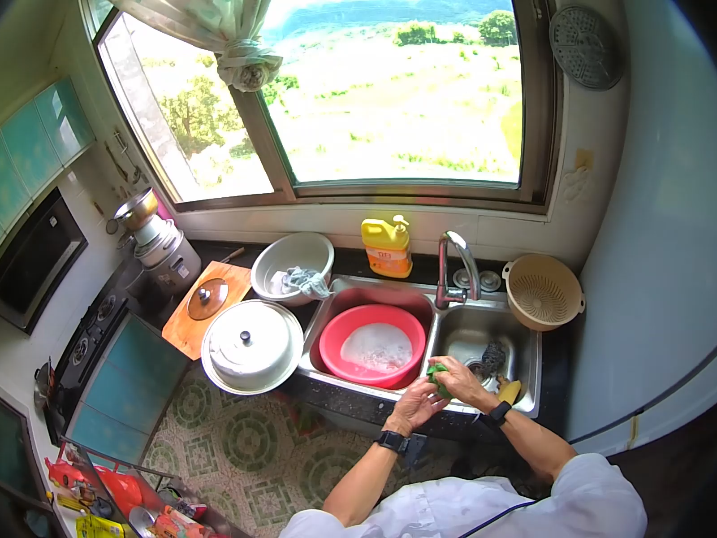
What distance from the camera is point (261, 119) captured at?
74.2 cm

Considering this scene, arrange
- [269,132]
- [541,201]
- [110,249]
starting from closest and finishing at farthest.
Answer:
[541,201] → [269,132] → [110,249]

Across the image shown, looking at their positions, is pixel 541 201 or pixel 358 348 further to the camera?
pixel 358 348

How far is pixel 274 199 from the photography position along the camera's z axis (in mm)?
1011

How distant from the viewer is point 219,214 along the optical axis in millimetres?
1206

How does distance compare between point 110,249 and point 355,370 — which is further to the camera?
point 110,249

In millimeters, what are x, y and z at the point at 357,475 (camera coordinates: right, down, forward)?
(4, 357, 378)

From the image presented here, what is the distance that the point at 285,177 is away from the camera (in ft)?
2.977

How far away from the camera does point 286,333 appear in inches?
31.46

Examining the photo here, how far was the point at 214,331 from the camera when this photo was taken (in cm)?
77.2

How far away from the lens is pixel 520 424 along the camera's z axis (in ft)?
1.193

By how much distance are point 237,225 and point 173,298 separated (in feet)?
2.191

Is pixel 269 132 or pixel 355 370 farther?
pixel 355 370

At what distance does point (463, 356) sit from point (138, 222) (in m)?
1.387

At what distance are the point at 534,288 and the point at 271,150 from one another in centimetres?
100.3

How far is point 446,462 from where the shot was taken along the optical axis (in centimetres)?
103.7

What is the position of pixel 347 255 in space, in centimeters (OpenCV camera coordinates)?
(-7.1, -8.4, 172.6)

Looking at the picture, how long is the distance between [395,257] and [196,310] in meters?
0.823

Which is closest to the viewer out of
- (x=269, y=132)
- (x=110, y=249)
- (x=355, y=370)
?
(x=269, y=132)

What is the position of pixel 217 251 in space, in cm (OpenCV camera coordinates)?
(-72.4, -8.9, 127.9)

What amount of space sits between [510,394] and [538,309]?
0.908 ft

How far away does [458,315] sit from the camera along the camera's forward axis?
929 millimetres

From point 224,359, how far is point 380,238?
601mm
